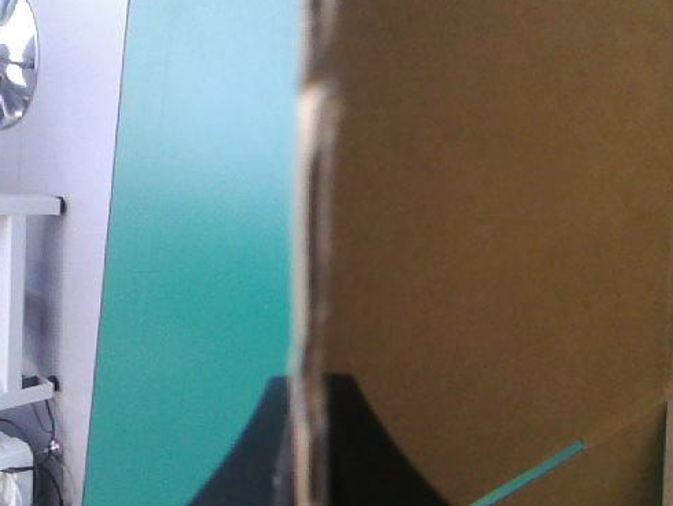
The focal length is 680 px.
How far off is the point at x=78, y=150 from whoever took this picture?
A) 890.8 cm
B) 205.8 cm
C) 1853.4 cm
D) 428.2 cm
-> B) 205.8 cm
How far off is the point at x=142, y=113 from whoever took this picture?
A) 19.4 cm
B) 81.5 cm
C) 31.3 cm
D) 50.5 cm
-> D) 50.5 cm
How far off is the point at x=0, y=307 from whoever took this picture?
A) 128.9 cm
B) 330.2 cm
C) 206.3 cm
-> C) 206.3 cm
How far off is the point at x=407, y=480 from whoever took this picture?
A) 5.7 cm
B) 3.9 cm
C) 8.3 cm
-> C) 8.3 cm
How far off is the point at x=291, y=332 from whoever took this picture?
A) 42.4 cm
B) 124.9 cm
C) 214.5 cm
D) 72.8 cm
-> A) 42.4 cm
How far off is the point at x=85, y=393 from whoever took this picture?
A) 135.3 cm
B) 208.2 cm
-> B) 208.2 cm
